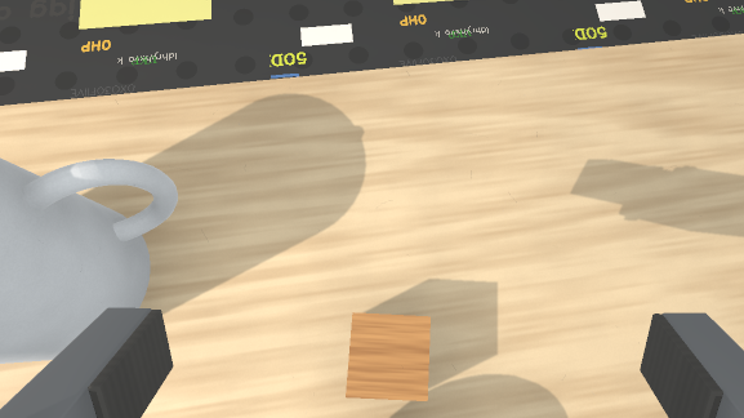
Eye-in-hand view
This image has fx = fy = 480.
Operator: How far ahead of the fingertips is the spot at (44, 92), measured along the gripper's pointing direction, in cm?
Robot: ~19.1cm
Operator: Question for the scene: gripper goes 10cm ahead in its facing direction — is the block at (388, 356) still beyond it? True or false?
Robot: False
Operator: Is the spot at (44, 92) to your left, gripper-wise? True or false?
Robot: True
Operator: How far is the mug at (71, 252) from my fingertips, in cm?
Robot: ~15.3cm
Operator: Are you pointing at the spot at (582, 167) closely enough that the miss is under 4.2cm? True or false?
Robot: False
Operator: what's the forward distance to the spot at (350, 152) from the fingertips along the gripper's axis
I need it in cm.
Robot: ~17.5cm
